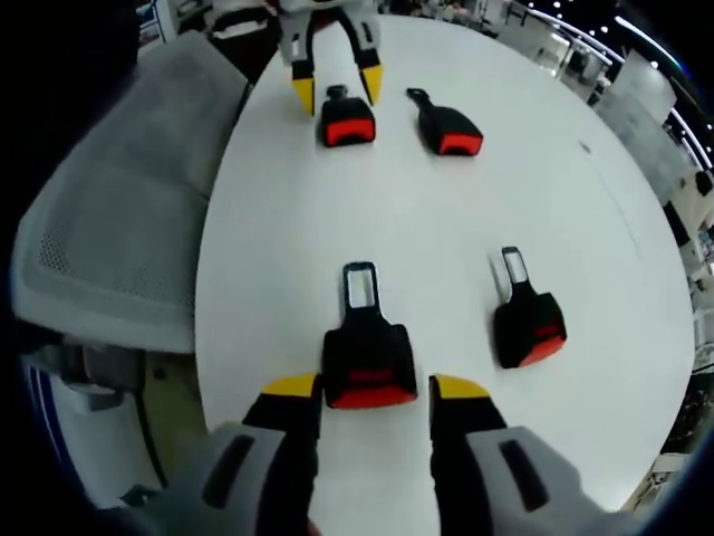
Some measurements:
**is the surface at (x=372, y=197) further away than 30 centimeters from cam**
no

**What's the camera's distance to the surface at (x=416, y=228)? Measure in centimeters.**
17.5 centimeters

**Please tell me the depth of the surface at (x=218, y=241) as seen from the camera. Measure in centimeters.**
17.1 centimeters

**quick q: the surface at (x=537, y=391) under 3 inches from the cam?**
no

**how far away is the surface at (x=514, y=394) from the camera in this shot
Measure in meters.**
0.131 meters

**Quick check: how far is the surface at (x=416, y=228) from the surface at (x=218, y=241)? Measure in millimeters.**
164 millimeters

